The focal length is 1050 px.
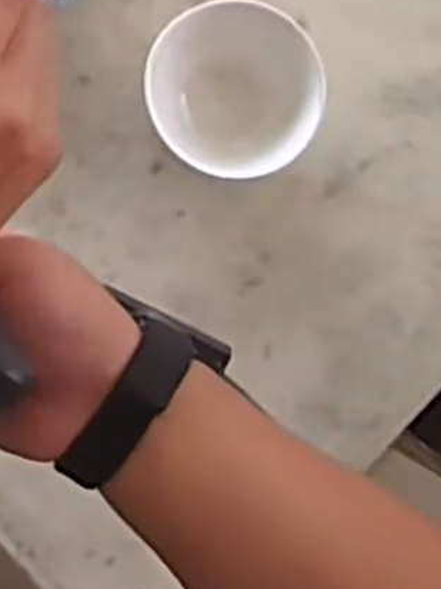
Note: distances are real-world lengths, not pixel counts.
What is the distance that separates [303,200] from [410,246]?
0.090m

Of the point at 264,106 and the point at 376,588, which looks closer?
the point at 376,588

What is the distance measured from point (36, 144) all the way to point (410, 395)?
0.508m

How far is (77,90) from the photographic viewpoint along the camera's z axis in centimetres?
77.8

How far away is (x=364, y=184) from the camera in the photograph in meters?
0.820

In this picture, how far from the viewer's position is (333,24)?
32.08 inches

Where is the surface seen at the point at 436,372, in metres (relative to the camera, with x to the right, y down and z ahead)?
(0.163, 0.058, 0.813)

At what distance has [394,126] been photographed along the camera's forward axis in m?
0.821

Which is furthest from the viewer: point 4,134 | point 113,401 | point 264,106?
point 264,106

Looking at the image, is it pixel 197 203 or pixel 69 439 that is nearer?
pixel 69 439

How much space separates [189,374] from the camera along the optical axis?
0.444 meters

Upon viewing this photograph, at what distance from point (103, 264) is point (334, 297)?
0.587ft

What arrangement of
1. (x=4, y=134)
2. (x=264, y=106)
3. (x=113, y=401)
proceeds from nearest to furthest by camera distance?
(x=4, y=134) → (x=113, y=401) → (x=264, y=106)

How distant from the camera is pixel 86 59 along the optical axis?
2.557 feet

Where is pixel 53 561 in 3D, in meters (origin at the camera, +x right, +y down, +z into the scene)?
(-0.120, 0.189, 0.777)

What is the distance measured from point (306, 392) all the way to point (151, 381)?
391 millimetres

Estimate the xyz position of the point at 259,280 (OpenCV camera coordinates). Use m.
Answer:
(0.029, -0.012, 0.808)

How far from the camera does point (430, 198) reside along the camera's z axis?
82.6cm

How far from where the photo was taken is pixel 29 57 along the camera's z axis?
0.359 m

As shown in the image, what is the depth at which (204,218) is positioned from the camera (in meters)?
0.802

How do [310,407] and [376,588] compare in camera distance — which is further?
[310,407]

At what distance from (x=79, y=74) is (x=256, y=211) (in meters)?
0.171

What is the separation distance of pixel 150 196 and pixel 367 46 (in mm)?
212
